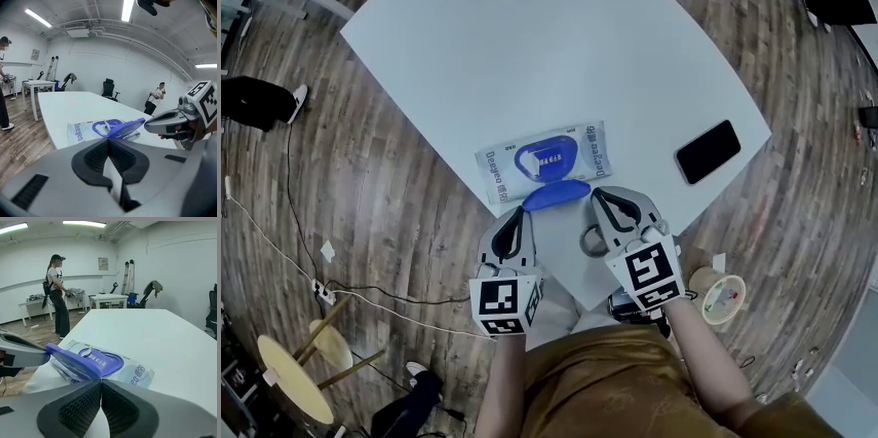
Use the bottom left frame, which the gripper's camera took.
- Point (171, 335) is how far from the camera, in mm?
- It's 371 mm away.
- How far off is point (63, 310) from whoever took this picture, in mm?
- Roughly 1765 mm.
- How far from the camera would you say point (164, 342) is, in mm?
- It's about 330 mm away.
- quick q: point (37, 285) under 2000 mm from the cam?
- No.
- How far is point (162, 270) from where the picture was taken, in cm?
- The depth is 243 cm.
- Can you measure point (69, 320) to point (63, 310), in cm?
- I get 126 cm.
